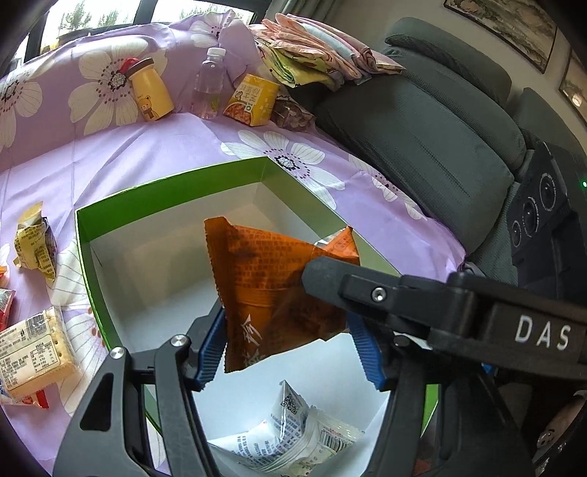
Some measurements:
- Depth of the surface at (151, 334) from the viewer? Report lengths in millimetres. Digits only.
= 142
- Where along the depth axis is the surface at (327, 210), counting from the camera? Report lengths in millimetres. Digits only.
= 210
- If you measured straight from the surface at (378, 195) to the surface at (441, 186) with a ruler, what would you get? Report lengths in millimetres. Digits only.
= 230
- How far into the scene is the surface at (441, 186), counting from the camera? Report lengths in millimetres. Digits only.
= 505
- What's the distance from my viewpoint to the surface at (378, 195)? Report lengths in millimetres. Digits only.
= 456
- I'm trying to figure out if the surface at (102, 251) or the surface at (328, 55) is closer to the camera. Which?
= surface at (102, 251)
- What's the z-distance of the surface at (414, 149) from the camera? Report lengths in millimetres. Digits only.
= 528
